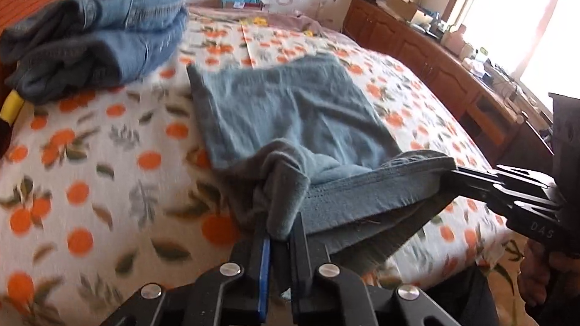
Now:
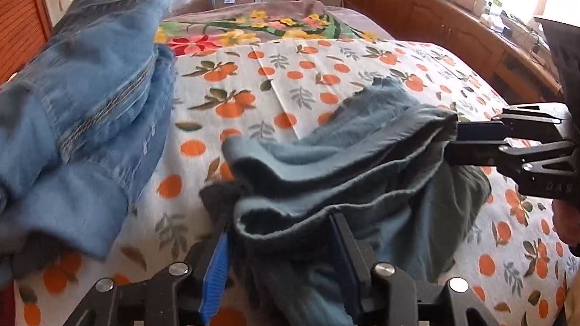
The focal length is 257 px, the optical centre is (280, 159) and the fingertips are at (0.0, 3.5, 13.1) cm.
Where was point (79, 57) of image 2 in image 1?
out of view
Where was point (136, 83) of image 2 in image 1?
[170, 10]
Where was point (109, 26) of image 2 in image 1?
out of view
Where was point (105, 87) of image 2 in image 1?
[157, 1]
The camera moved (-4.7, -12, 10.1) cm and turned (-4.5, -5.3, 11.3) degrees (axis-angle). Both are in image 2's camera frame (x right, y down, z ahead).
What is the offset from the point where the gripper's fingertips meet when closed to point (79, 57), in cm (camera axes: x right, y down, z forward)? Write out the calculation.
Match in image 1: out of view, so can't triangulate
Depth by eye ≈ 11.2 cm
Right of the camera ≈ -12.3 cm
Down from the camera ≈ -6.2 cm
Offset = (right, down, depth) − fingertips = (-12.3, -6.2, 11.2) − (0.0, 3.5, 13.1) = (-12.3, -9.7, -1.9) cm
Between the fingers? no
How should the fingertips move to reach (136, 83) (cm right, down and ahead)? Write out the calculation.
Match in image 1: (170, 10)
Lens distortion: too large to triangulate
Depth by eye ≈ 14.6 cm
Right of the camera ≈ -9.6 cm
Down from the camera ≈ -5.0 cm
Offset = (right, down, depth) − fingertips = (-9.6, -5.0, 14.6) − (0.0, 3.5, 13.1) = (-9.6, -8.5, 1.5) cm
Between the fingers? no
